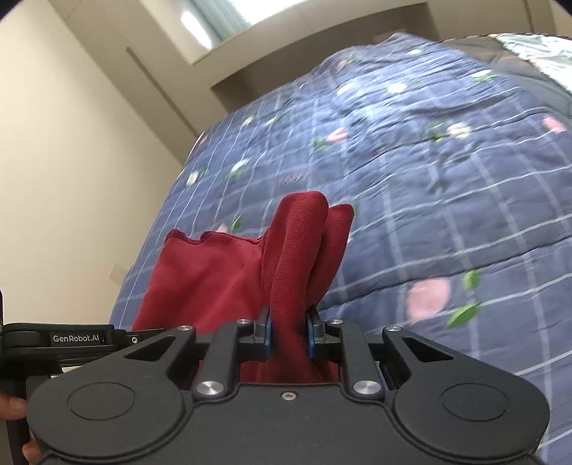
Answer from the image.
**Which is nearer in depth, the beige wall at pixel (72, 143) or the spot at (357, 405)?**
the spot at (357, 405)

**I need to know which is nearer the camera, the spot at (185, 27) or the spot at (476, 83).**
the spot at (476, 83)

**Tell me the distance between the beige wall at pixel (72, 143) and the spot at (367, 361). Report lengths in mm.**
about 1655 millimeters

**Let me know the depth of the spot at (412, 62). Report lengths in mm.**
about 536 millimeters

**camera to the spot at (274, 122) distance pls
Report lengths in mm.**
about 711 millimeters

